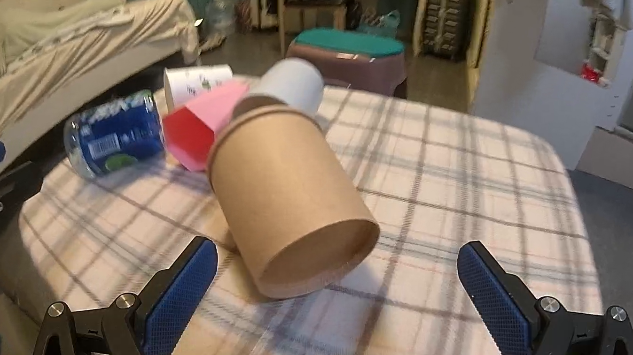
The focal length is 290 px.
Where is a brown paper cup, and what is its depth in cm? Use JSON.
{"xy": [286, 203], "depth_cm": 13.0}
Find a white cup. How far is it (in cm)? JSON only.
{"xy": [291, 86], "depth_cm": 25.4}
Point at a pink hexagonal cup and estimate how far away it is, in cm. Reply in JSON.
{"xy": [202, 128], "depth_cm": 22.5}
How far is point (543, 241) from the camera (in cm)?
18.8
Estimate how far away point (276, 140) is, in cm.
15.5
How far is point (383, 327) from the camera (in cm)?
14.7
